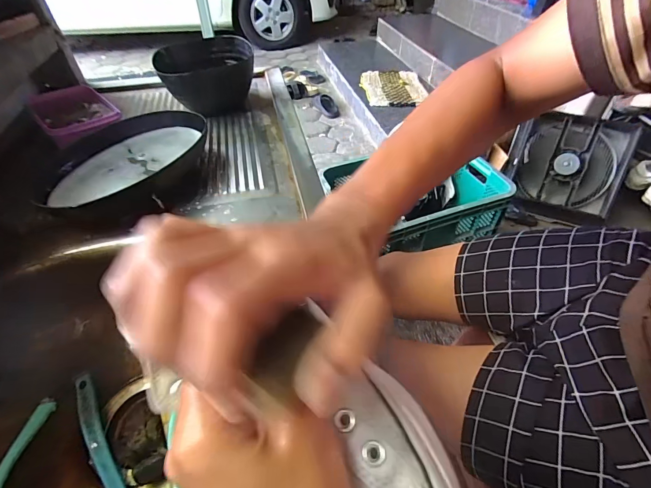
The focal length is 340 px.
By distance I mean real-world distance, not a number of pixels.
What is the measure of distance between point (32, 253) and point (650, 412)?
0.635m

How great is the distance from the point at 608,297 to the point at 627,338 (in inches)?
1.93

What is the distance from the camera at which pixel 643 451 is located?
0.295 meters

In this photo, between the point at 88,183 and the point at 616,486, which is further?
the point at 88,183

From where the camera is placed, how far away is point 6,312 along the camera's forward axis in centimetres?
36.8

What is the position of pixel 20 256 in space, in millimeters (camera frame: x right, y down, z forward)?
(-341, 15, 376)

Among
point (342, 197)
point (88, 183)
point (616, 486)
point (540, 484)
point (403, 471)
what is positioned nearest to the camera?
point (403, 471)

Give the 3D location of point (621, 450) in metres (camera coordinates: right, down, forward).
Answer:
(0.266, 0.185, 0.302)

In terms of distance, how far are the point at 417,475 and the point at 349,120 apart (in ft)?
6.813

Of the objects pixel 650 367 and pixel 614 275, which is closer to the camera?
pixel 650 367

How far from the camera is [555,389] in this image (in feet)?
1.148

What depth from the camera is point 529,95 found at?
0.293m

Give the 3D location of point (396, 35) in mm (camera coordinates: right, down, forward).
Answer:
(508, -1492, 2398)

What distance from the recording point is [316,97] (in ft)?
7.219

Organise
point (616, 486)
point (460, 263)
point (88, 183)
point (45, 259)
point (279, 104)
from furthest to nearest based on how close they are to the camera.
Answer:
point (279, 104)
point (460, 263)
point (88, 183)
point (45, 259)
point (616, 486)

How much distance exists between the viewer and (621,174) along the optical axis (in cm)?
121.0

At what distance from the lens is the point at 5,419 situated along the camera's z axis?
0.351 meters

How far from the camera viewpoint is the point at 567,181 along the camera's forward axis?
124.5 cm

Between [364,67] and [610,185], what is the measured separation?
5.357 ft

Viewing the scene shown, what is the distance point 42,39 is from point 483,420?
2.844 ft

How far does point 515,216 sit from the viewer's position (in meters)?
1.296

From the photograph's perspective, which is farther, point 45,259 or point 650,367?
point 45,259

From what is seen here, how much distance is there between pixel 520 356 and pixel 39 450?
0.521 metres
